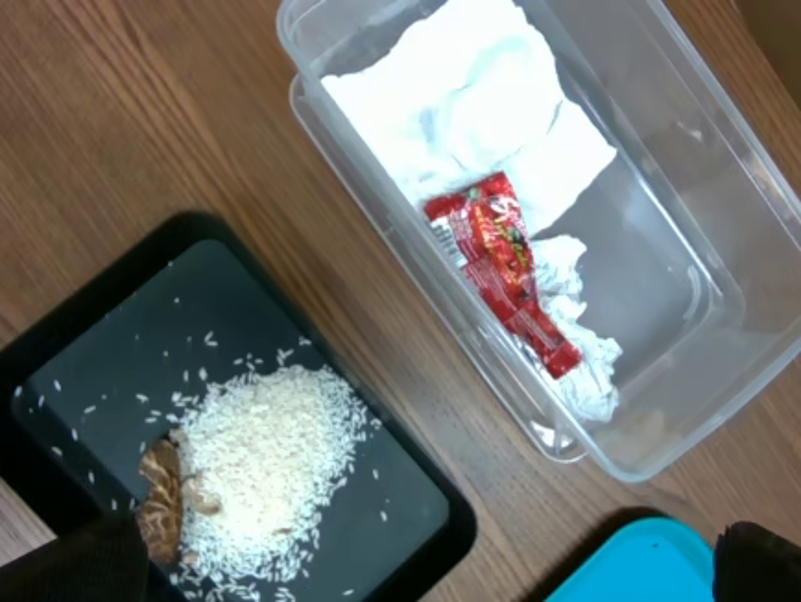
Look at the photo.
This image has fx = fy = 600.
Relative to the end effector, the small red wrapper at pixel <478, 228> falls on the right.
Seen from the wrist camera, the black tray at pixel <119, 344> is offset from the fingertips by 8in left.
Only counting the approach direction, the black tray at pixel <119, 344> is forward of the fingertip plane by 10in.
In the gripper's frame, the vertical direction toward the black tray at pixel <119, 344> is down.
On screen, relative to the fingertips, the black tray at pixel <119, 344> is higher.
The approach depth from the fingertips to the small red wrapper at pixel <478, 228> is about 12in.
